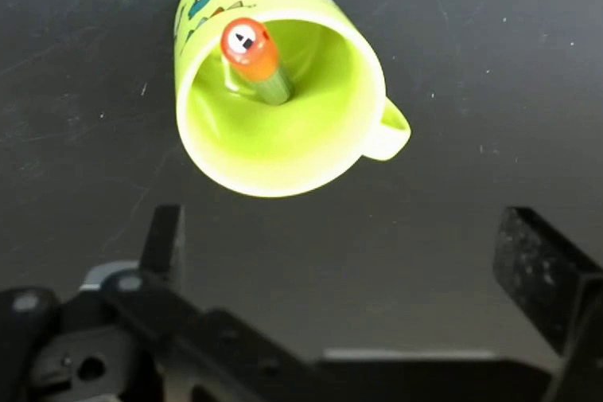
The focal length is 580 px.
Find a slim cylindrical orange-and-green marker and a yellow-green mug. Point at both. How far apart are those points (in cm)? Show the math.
Slim cylindrical orange-and-green marker: at (248, 44), depth ≈ 19.8 cm
Yellow-green mug: at (273, 150), depth ≈ 28.5 cm
Difference in the image plane ≈ 3.7 cm
Depth difference = 28.5 - 19.8 = 8.7 cm
Distance = √(difference in the image plane² + depth difference²) = √(3.7² + 8.7²) = 9.5 cm
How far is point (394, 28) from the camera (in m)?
0.330
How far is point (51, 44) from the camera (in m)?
0.313
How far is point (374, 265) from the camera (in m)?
0.431
